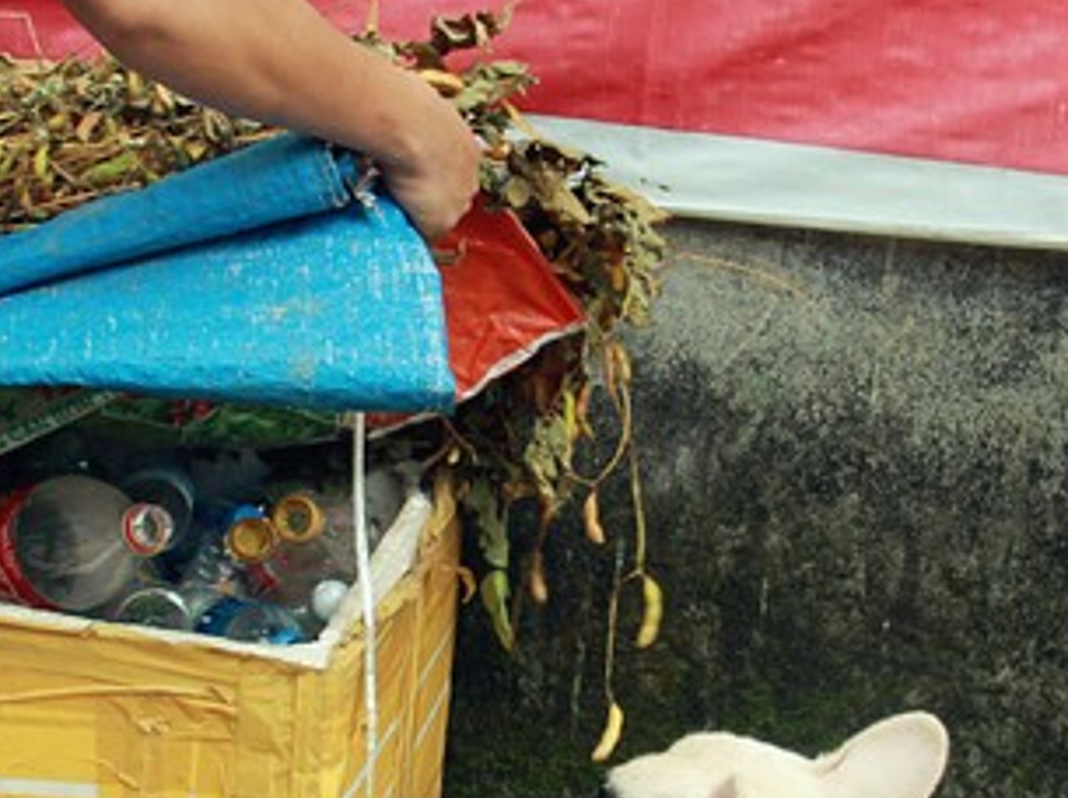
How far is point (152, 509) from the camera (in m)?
2.840
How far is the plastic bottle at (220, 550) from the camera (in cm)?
284.2
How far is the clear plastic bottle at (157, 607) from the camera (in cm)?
276.8
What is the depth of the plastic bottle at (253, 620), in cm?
277.1
